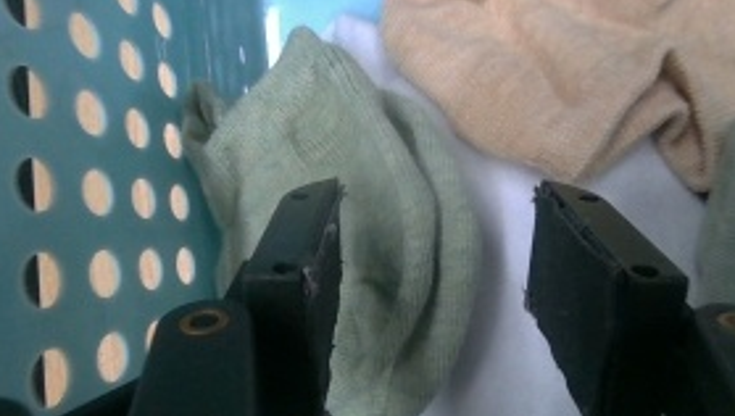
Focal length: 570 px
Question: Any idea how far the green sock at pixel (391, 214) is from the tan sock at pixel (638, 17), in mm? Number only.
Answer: 78

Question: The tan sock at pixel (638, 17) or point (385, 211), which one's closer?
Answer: point (385, 211)

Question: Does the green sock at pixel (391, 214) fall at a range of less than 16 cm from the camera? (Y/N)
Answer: Y

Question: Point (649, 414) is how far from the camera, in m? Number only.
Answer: 0.073

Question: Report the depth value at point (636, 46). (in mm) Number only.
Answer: 123

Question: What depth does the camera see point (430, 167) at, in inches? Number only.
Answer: 4.3

